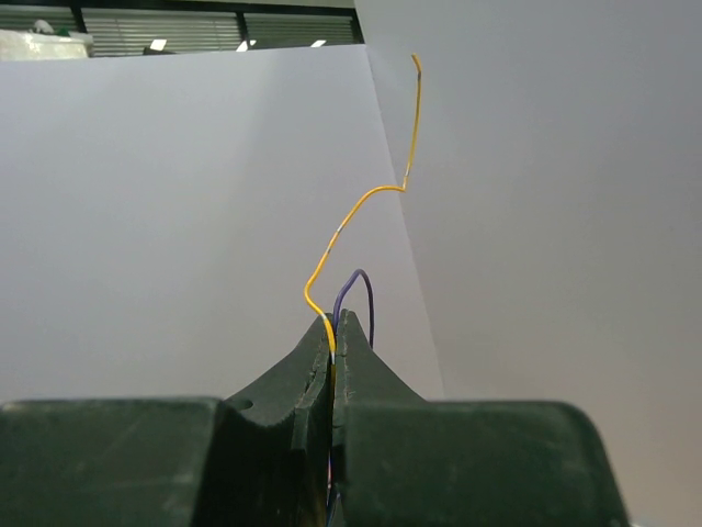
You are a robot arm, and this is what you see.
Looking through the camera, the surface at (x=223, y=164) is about 76 centimetres away.
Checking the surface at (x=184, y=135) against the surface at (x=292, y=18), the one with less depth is the surface at (x=184, y=135).
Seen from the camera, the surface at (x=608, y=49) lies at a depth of 51 centimetres.
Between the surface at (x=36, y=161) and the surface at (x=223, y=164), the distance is 27 centimetres.
